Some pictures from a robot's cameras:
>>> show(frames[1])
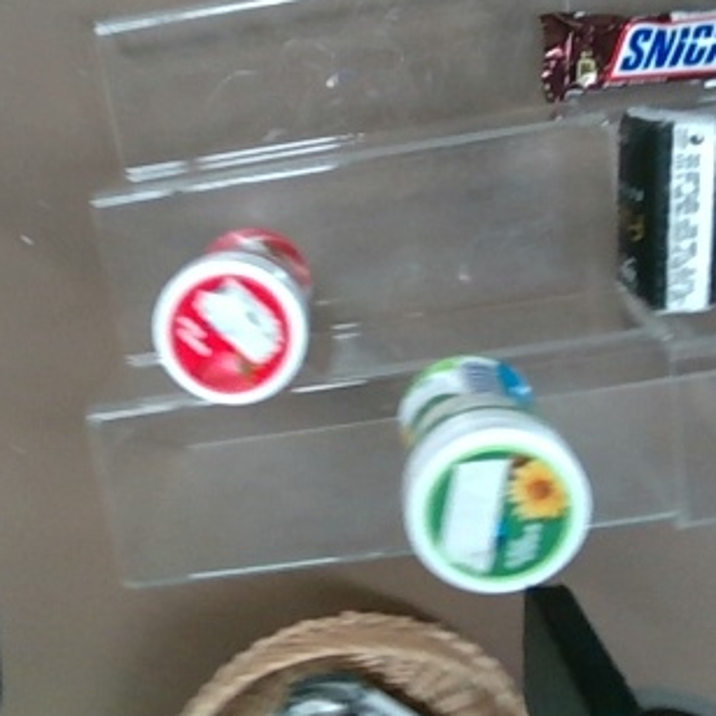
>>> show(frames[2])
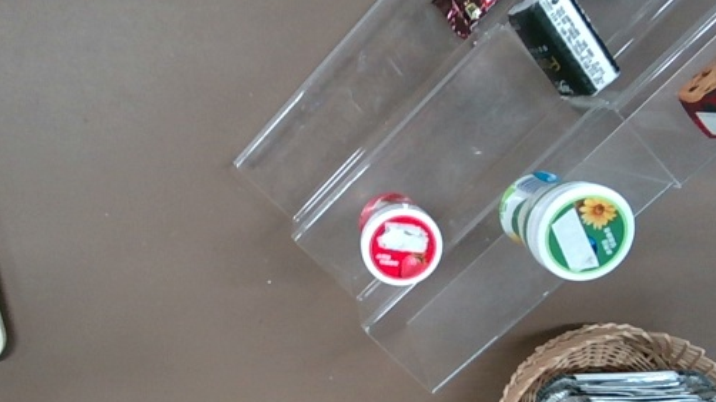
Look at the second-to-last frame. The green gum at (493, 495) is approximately 55 millimeters in width.
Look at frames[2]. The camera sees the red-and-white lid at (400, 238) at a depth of 369 millimeters.
